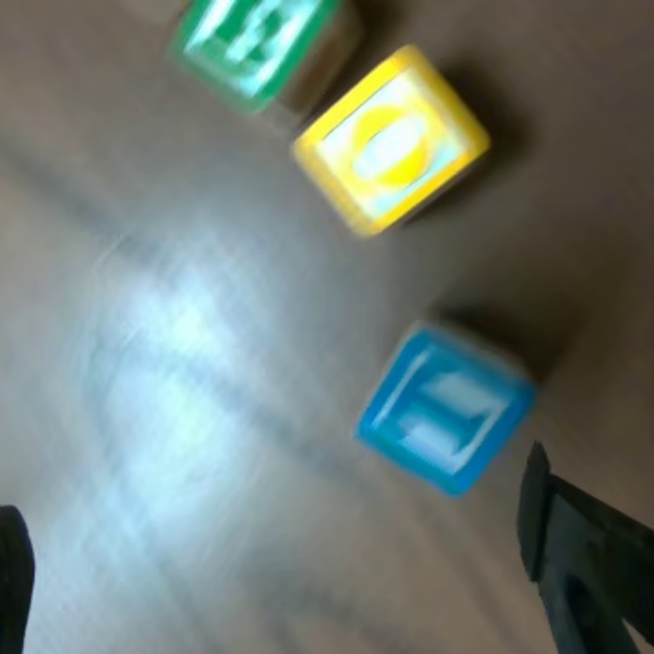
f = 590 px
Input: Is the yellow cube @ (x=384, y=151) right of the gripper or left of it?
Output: right
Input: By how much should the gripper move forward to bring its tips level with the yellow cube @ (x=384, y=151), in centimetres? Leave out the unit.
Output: 6.4
